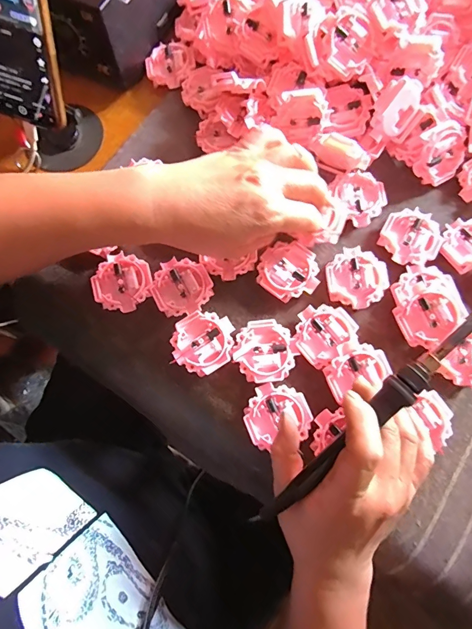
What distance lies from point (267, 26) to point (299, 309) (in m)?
0.27

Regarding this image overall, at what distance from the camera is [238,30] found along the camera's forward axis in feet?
1.17

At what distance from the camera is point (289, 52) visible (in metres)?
0.36

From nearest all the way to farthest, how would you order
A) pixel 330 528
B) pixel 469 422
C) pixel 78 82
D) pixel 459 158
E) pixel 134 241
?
pixel 330 528 → pixel 134 241 → pixel 469 422 → pixel 459 158 → pixel 78 82

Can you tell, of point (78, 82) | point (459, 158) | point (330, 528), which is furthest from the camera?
point (78, 82)

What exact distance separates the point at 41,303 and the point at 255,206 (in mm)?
586

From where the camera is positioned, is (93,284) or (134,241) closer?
(134,241)

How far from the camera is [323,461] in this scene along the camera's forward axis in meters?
0.25

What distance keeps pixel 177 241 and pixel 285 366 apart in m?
0.14

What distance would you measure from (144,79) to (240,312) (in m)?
0.28

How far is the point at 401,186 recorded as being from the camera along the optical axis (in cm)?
37.5

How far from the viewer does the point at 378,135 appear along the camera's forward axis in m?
0.36

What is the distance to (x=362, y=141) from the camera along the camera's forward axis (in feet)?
1.22

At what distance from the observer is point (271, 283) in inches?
13.20

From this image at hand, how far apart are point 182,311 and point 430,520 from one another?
0.865 feet

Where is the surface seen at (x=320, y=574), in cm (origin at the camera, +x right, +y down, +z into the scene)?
(5.9, 18.2, 26.4)

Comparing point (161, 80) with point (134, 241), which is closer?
point (134, 241)

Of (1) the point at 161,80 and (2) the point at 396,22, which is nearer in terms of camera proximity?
(2) the point at 396,22

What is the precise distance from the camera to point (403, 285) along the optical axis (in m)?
0.33

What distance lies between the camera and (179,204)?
264 millimetres

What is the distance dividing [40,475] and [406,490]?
28.6 centimetres

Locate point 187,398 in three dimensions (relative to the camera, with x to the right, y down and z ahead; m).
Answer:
(-0.044, 0.076, 0.337)

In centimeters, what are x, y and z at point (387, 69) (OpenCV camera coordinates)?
(14.3, -23.2, 35.6)
